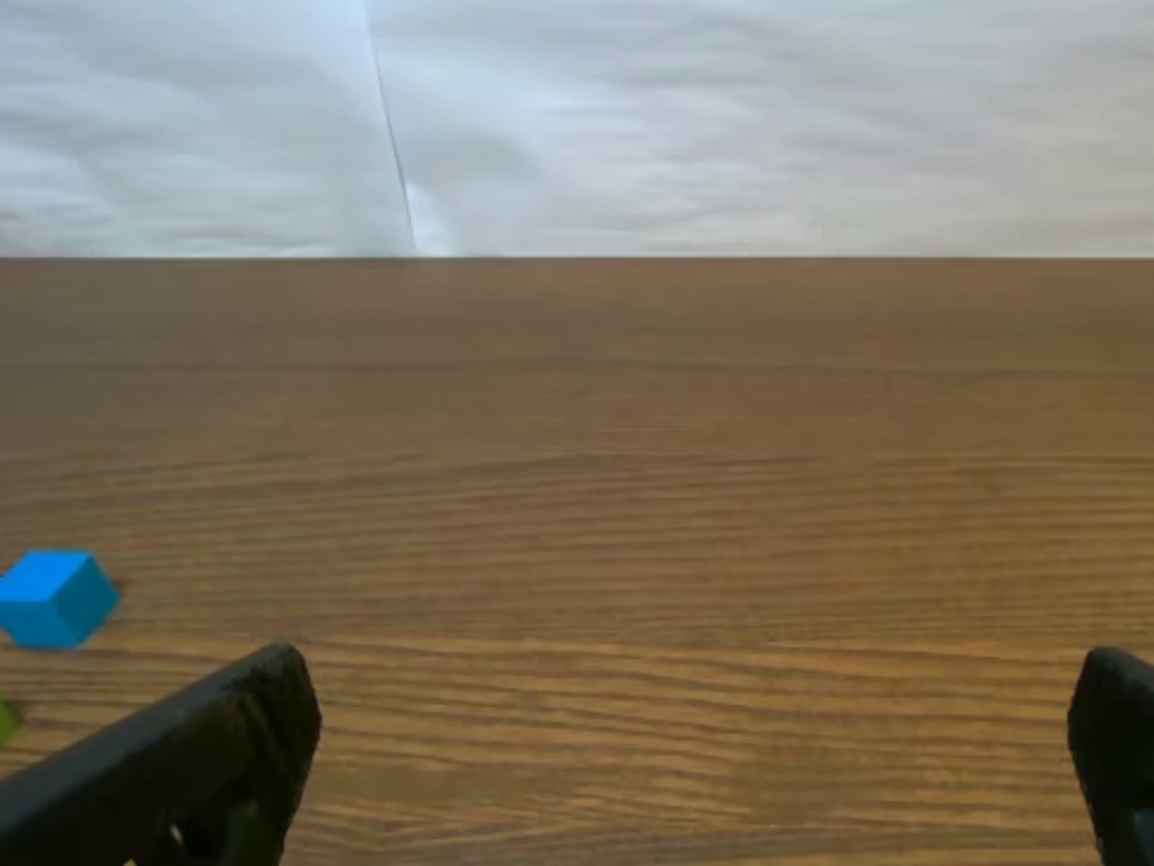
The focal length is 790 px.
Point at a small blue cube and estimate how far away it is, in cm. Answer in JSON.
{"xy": [54, 597], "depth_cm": 29.6}
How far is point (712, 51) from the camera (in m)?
0.523
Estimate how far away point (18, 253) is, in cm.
63.4
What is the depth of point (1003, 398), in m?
0.444
